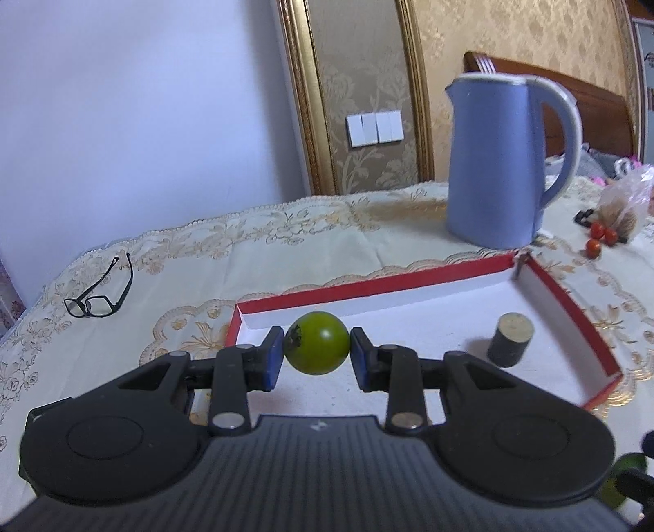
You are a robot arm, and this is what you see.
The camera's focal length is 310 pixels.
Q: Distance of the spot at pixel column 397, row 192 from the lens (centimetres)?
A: 59.2 cm
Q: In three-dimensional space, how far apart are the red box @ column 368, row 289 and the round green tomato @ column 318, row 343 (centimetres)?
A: 16.9 cm
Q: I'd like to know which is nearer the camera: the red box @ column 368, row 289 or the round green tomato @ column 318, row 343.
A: The round green tomato
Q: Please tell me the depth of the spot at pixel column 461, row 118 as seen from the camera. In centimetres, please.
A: 33.3 cm
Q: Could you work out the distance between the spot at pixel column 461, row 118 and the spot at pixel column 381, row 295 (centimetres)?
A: 25.3 cm
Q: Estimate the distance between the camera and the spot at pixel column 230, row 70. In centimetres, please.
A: 71.4 cm
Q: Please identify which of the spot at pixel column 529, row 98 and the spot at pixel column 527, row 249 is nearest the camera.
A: The spot at pixel column 529, row 98
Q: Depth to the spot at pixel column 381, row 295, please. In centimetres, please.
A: 29.5 cm
